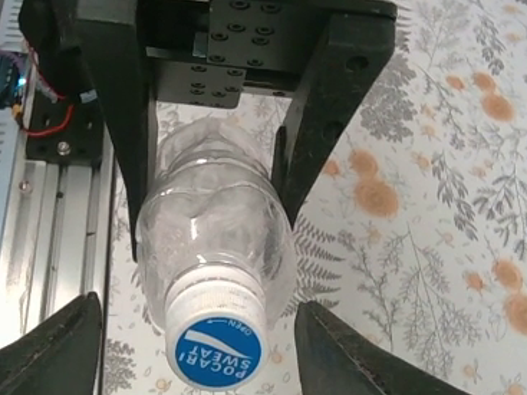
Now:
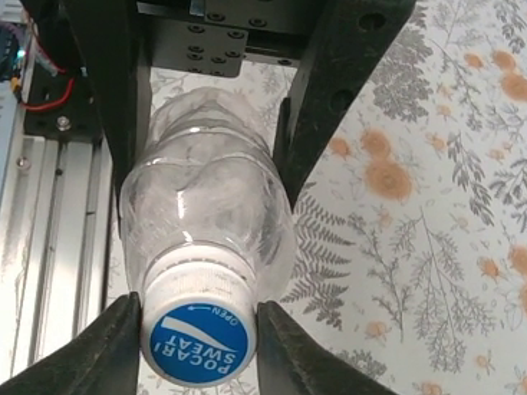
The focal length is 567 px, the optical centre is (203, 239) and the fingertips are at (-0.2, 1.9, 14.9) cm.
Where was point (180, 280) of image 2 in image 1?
[199, 298]
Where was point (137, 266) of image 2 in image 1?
[154, 286]
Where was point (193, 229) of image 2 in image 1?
[205, 251]
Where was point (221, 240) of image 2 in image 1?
[230, 260]
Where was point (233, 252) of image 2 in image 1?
[242, 270]
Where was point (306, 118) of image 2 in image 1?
[302, 147]
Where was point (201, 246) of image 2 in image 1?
[214, 266]
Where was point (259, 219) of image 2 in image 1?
[261, 238]
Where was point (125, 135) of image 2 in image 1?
[138, 167]
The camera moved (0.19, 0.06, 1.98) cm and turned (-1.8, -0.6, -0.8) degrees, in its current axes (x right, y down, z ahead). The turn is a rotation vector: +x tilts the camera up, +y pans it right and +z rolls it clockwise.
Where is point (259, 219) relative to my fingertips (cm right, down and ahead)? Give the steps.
Same point in image 1: (261, 238)
Lens distortion: small
Corrected for the turn = (261, 238) rotated by (1.8, 0.6, 0.8) degrees = (267, 221)
Shift in x = 267 - 259 = 8 px, too small to triangulate
Depth: about 17.5 cm
Right of the camera = (x - centre x) * depth / focal length = (259 - 203) * 17.5 / 567 = 1.7 cm
Down from the camera = (y - centre y) * depth / focal length = (219 - 239) * 17.5 / 567 = -0.6 cm
From the fingertips = (right, down, depth) - fingertips = (1.7, -0.6, 17.5) - (-0.2, 1.9, 14.9) = (1.9, -2.5, 2.6) cm
Would the fingertips close on that exact spot? no
